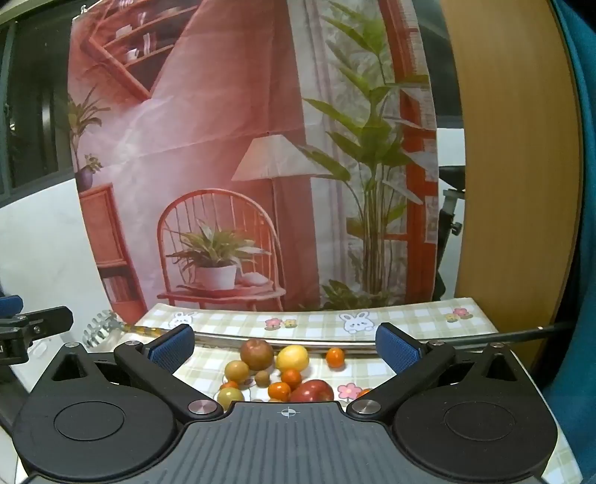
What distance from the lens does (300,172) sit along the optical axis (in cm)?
76.5

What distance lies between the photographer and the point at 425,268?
83.5 cm

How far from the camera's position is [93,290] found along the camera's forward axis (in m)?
1.172

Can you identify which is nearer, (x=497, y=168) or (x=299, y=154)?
(x=497, y=168)

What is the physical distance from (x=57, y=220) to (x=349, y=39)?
58.77 inches

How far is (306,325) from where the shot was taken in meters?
0.660

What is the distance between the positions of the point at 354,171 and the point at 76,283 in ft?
4.606

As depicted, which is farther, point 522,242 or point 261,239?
point 261,239

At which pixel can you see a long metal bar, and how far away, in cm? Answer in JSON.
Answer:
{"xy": [335, 344], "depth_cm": 53.1}

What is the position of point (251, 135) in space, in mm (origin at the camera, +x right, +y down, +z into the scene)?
(-99, -354, 732)

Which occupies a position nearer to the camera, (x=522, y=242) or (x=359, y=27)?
(x=522, y=242)

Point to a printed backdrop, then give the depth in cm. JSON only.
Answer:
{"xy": [224, 149], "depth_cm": 75.2}

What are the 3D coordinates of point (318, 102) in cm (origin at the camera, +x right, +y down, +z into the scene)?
(8.8, -44.0, 68.3)

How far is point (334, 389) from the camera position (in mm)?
453

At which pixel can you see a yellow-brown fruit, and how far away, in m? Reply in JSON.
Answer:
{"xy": [237, 371], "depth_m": 0.481}

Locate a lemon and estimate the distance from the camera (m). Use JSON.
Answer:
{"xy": [292, 357], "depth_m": 0.491}

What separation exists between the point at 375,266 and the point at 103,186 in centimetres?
97.1

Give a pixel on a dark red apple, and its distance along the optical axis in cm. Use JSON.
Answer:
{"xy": [256, 354], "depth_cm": 50.8}

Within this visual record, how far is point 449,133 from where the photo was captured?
42.55 inches

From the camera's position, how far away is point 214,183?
79.3 centimetres

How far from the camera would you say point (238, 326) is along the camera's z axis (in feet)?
2.236

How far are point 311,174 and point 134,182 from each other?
57.9 cm

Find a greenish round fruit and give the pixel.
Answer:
(230, 397)
